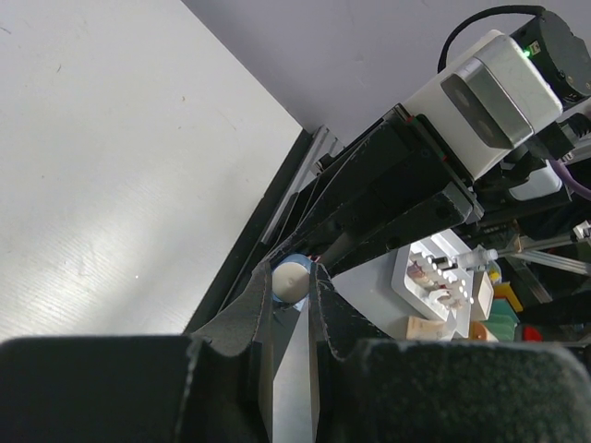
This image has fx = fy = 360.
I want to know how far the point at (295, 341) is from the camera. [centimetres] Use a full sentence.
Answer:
The camera sees the point at (295, 341) at a depth of 61.4 centimeters.
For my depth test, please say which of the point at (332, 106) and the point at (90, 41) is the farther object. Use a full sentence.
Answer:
Of the point at (332, 106) and the point at (90, 41), the more distant from the viewpoint is the point at (332, 106).
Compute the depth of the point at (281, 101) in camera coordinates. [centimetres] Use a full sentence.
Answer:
The point at (281, 101) is at a depth of 79.3 centimeters.
